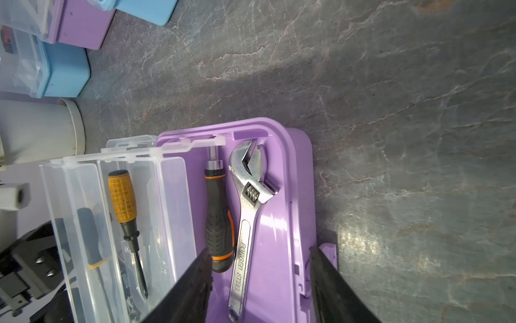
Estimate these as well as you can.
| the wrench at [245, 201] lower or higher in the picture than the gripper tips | Higher |
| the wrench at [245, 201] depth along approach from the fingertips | 95 mm |
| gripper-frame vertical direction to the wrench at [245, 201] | Down |
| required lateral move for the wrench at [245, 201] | Left |
